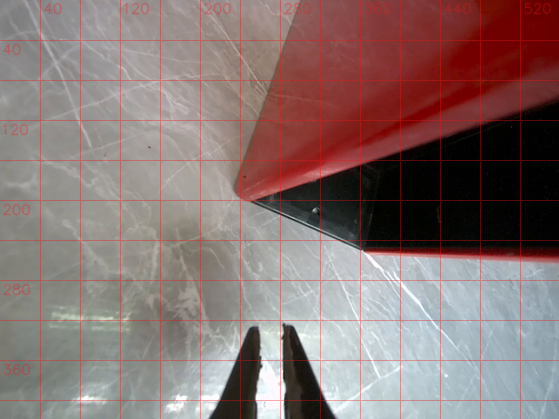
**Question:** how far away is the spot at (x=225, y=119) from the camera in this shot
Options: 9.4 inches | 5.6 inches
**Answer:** 5.6 inches

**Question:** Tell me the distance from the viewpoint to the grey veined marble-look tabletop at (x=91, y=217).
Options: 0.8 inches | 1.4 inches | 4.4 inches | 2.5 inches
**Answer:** 4.4 inches

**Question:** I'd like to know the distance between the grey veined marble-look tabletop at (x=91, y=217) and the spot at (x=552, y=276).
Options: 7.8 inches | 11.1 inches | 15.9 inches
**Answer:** 15.9 inches

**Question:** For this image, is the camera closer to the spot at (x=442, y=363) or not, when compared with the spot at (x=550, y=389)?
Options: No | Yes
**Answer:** Yes

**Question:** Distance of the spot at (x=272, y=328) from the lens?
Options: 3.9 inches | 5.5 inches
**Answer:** 5.5 inches

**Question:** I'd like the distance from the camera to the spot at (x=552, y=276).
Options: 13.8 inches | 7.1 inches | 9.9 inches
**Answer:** 9.9 inches

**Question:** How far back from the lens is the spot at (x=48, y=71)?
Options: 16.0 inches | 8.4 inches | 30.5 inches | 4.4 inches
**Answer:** 4.4 inches

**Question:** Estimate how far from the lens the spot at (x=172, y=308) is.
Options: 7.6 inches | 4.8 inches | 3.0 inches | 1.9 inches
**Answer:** 4.8 inches

